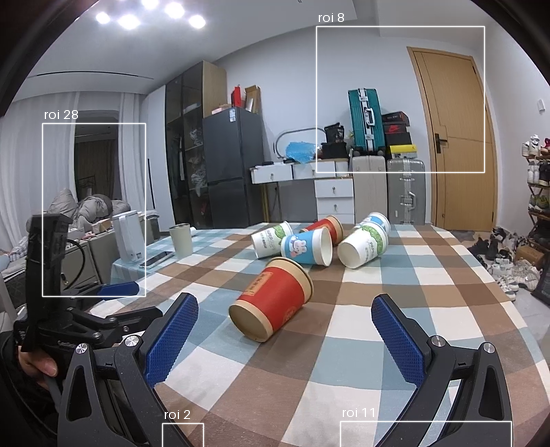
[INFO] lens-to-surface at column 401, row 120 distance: 60.8 inches
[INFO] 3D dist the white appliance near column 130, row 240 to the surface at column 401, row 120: 89.0 inches
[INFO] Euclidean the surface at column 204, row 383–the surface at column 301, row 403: 3.5 inches
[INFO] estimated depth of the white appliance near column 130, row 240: 30.4 inches
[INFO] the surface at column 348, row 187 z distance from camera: 70.1 inches
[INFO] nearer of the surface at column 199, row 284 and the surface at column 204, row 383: the surface at column 204, row 383
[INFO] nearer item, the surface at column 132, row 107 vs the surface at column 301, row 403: the surface at column 301, row 403
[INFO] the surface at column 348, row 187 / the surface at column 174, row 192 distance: 96.9 inches
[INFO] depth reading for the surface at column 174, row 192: 110.6 inches
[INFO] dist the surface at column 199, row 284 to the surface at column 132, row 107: 153.6 inches
